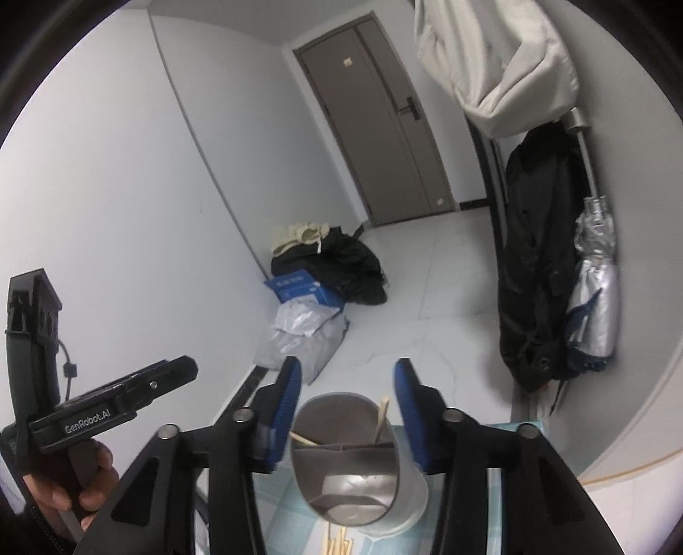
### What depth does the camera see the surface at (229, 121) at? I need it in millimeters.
1193 millimeters

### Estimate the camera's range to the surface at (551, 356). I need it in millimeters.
303 millimeters

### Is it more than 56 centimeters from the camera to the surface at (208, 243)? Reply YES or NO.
YES

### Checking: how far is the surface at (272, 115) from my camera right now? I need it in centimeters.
152.9 centimeters

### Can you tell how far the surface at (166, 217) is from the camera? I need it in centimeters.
89.8 centimeters

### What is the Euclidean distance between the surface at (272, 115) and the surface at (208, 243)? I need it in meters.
1.153 meters

